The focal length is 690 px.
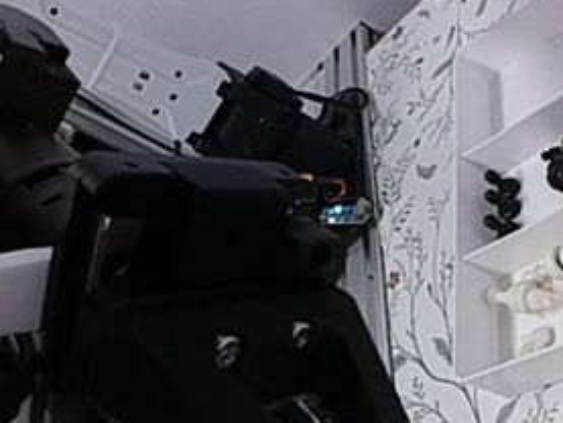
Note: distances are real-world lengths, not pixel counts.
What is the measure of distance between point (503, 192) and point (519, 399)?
13.6 cm

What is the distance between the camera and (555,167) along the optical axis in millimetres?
386

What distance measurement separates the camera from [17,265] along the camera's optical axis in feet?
0.47

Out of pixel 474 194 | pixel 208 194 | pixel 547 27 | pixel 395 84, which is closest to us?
pixel 208 194

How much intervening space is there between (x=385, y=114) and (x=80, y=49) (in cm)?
27.7

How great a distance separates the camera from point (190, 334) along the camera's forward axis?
13.2 cm

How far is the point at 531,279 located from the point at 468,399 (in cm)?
8.0

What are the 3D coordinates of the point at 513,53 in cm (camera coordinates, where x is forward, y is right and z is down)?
(48.5, 16.7, -12.0)

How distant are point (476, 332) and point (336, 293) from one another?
0.23 meters

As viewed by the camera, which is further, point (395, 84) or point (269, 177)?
point (395, 84)

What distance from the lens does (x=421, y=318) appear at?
0.45 metres

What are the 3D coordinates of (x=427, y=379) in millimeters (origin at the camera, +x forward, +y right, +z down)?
(420, 91, 105)

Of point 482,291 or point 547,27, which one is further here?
point 547,27

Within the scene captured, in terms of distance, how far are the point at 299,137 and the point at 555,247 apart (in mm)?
287

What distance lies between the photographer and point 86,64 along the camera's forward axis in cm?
49.8

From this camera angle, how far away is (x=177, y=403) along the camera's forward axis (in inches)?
4.86

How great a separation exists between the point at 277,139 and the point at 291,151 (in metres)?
0.02

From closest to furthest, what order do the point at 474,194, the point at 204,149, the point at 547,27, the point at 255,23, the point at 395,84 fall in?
1. the point at 474,194
2. the point at 547,27
3. the point at 204,149
4. the point at 395,84
5. the point at 255,23

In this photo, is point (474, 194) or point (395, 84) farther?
point (395, 84)

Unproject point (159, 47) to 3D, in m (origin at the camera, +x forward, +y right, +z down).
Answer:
(0.522, -0.095, -0.126)

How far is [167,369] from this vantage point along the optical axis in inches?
4.93

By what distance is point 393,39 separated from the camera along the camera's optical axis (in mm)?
689

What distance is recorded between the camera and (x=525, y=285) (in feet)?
1.19
